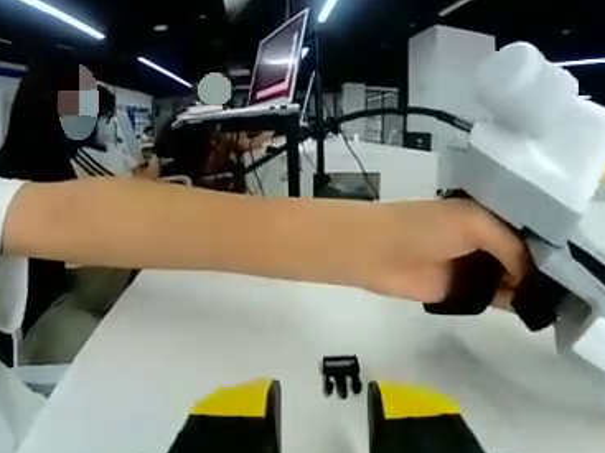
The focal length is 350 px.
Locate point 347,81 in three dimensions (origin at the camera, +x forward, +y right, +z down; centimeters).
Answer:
(527.5, 69.8, -237.2)

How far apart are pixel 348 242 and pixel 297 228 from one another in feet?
0.094

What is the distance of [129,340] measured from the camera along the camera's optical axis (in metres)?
0.205

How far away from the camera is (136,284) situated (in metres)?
0.293

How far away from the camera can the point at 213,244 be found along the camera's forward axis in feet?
0.652

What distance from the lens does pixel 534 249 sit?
4.67 inches

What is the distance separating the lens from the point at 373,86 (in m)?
5.267

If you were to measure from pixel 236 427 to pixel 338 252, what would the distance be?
0.367 feet

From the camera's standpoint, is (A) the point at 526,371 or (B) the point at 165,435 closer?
(B) the point at 165,435

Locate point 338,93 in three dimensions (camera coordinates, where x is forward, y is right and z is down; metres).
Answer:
(5.339, 0.568, -2.182)

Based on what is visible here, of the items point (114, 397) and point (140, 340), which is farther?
point (140, 340)

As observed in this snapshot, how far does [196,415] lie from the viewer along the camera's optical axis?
8.6 cm

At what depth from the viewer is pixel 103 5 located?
3.099 meters

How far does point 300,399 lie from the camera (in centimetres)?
15.9

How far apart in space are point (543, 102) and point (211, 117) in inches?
26.78

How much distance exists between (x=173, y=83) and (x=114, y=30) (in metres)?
1.429

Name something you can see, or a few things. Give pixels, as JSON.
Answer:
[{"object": "monitor stand", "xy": [318, 112]}]

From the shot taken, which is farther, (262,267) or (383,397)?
(262,267)
